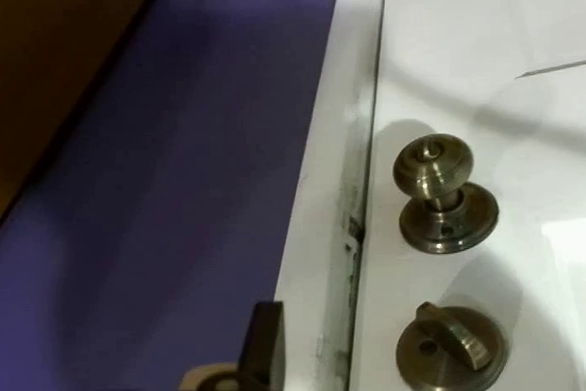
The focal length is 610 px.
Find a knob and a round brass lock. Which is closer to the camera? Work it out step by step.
Knob: pixel (450, 211), depth ≈ 40.8 cm
Round brass lock: pixel (450, 345), depth ≈ 33.8 cm
Comparison: 33.8 < 40.8
Answer: round brass lock
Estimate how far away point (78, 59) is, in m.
0.721
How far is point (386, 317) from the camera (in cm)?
38.5
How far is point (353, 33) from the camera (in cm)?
62.3
